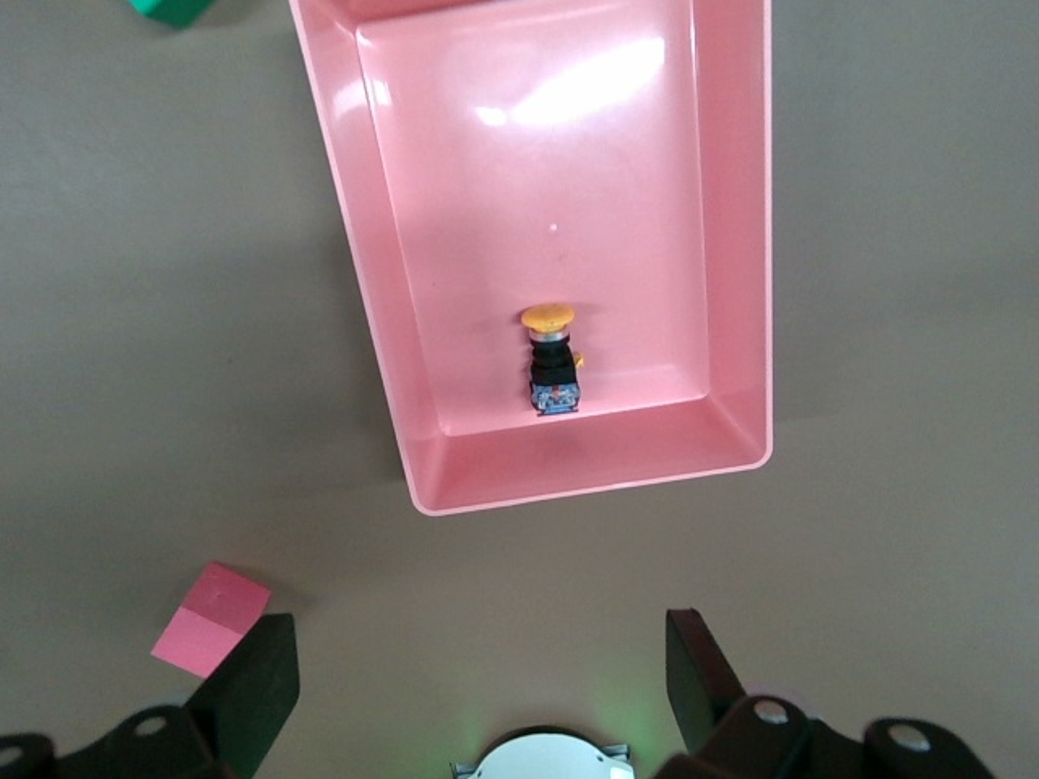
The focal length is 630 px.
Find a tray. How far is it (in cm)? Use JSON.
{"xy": [739, 244], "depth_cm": 40.1}
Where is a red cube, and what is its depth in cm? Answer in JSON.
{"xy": [211, 617], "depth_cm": 50.8}
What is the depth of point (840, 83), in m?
0.42
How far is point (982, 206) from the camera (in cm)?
45.4
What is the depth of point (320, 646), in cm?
59.0
